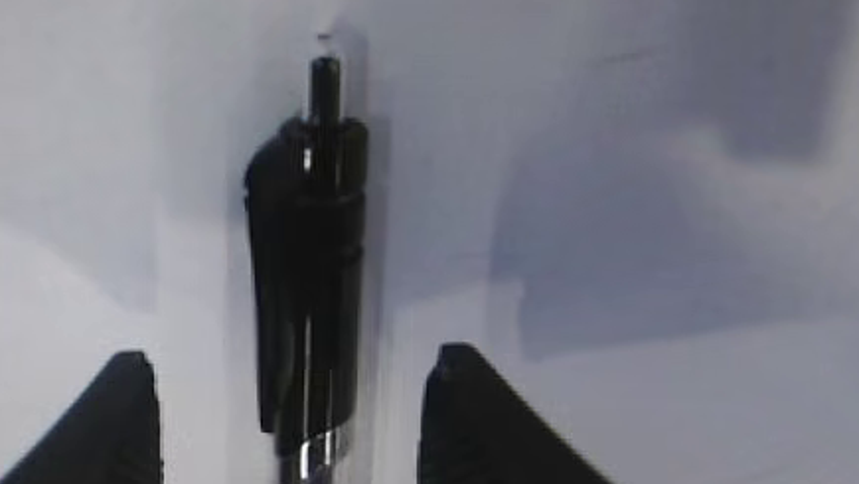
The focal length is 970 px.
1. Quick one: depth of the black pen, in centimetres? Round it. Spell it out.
thirteen centimetres
